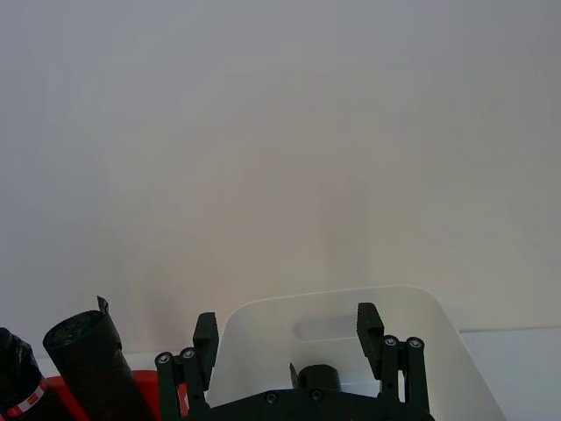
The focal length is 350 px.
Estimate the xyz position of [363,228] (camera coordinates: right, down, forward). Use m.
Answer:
(0.086, 0.018, 0.351)

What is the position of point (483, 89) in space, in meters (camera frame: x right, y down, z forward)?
(0.168, -0.100, 0.281)

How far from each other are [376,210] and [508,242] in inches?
5.38

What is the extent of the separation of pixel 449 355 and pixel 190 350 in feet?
0.774

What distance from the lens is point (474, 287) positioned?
14.58 inches

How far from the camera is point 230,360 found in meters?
0.309

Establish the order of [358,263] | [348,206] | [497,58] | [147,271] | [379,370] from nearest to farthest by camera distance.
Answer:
[379,370] → [497,58] → [348,206] → [358,263] → [147,271]

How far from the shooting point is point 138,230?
1.247 feet

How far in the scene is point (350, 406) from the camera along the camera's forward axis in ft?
0.370

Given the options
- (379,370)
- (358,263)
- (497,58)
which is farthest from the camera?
(358,263)

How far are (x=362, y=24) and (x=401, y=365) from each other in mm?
248

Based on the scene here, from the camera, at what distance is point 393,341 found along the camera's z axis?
143mm

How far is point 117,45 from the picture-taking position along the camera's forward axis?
296mm

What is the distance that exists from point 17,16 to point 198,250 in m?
0.266

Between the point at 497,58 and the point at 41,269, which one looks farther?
the point at 41,269

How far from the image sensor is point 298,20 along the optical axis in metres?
0.274

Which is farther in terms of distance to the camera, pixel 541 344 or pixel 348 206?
pixel 541 344

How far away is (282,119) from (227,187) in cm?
8.7

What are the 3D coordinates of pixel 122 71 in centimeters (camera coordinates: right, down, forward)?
(-13.9, -12.4, 30.5)

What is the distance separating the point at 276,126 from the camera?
0.314 metres

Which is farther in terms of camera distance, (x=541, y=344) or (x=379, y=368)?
(x=541, y=344)

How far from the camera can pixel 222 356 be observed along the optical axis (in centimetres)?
29.5

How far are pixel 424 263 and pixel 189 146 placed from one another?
268 mm
